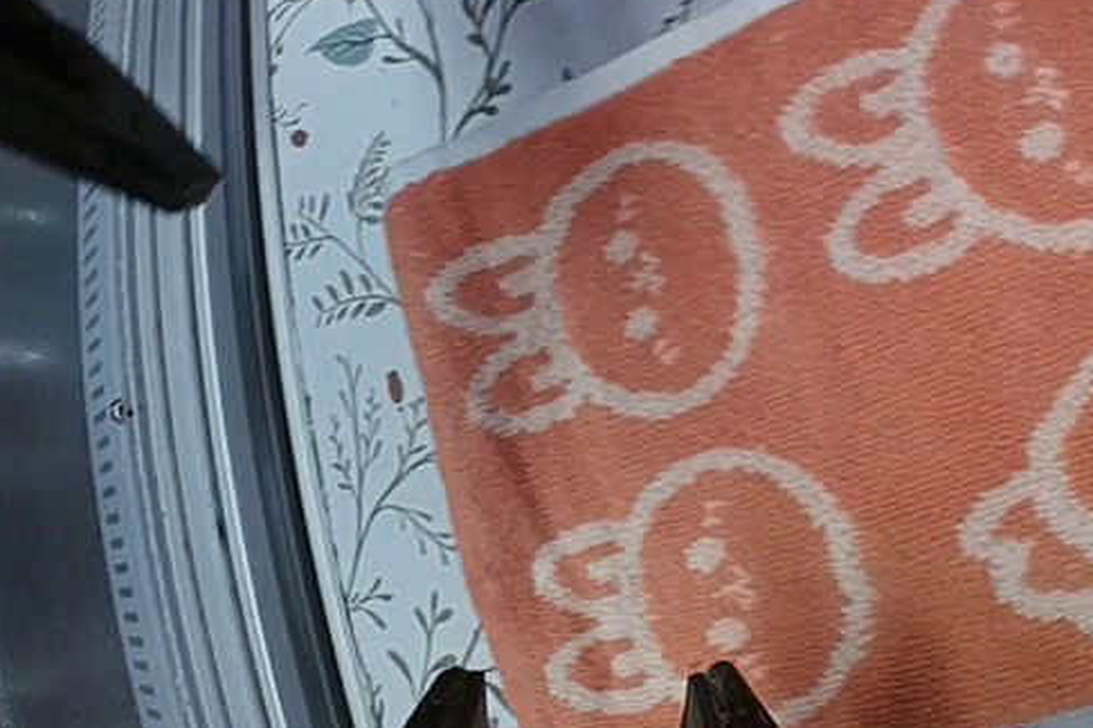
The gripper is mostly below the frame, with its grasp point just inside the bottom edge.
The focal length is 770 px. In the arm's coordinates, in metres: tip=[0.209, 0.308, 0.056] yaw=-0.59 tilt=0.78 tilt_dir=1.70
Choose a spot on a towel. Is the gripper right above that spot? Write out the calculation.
Towel: at (853, 344)
Going straight down, the gripper lands at: (702, 624)
Gap right in the image ≈ 0.027 m
Gap up in the image ≈ 0.047 m
Image right, in the arm's axes = (cos(yaw), sin(yaw)) = (cos(-0.59), sin(-0.59)) = (0.831, -0.556)
Image up, in the arm's axes = (-sin(yaw), cos(yaw)) = (0.556, 0.831)
Move = gap right × image right + gap up × image up = 0.027 × (0.831, -0.556) + 0.047 × (0.556, 0.831) = (0.049, 0.024) m
Goal = tip + move = (0.209, 0.308) + (0.049, 0.024) = (0.258, 0.332) m
Distance to move = √(0.049² + 0.024²) = 0.055 m
Lined up (within 0.02 m)? 0.055 ≥ 0.02, so no
